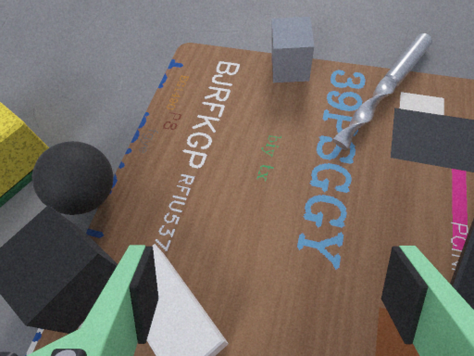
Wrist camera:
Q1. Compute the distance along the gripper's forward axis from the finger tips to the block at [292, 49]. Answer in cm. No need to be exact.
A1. 15 centimetres.

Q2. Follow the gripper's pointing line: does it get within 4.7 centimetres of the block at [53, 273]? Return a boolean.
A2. False

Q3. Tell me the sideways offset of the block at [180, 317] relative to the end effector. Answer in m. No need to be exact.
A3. Left: 0.04 metres.

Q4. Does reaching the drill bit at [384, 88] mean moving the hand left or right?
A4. Right.

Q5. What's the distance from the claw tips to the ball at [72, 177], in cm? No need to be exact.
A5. 12 centimetres.

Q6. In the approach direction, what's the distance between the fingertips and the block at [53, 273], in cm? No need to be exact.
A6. 4 centimetres.

